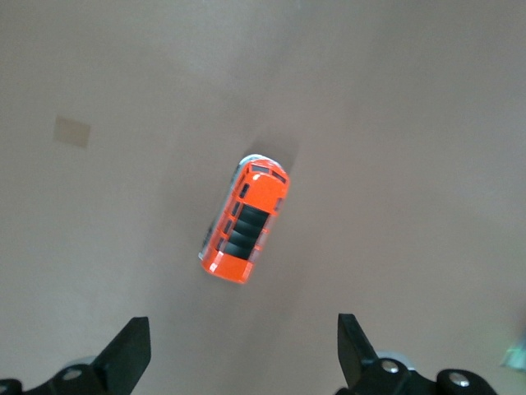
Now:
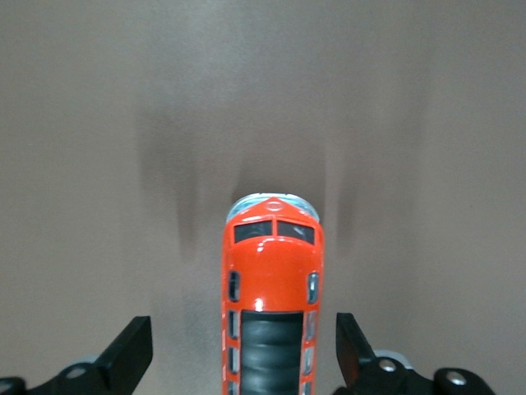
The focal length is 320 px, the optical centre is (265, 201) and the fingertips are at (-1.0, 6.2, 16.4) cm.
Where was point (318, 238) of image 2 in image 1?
[286, 184]
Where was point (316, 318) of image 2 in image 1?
[273, 219]
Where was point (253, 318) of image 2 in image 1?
[247, 209]
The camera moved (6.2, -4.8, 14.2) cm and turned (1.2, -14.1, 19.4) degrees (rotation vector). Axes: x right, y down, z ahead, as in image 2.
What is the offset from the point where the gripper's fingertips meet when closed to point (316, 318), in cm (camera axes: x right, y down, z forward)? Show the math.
Same point in image 1: (273, 219)
Lens distortion: small
Without the rotation = (273, 219) rotated by (-1.2, 14.1, -19.4) degrees = (359, 209)
Parallax in y = 209 - 318 = -109 px
Pixels from centre = 209 - 201 = 8 px
Depth = (focal length * move down - pixels from centre * move ahead) / parallax = (320 * (-4.8) - 8 * 14.2) / (-109) = (-1536 - 113.6) / (-109) = -1649.6 / (-109) = 15.1 cm
Right of the camera = (x - centre x) * depth / focal length = (316 - 265) * 15.1 / 320 = 2.4 cm
Down from the camera = (y - centre y) * depth / focal length = (318 - 201) * 15.1 / 320 = 5.5 cm
From the fingertips = (right, down, depth) - fingertips = (2.4, 5.5, 15.1) - (-1.0, 6.2, 16.4) = (3.4, -0.7, -1.3) cm
Would the fingertips close on that exact spot? maybe
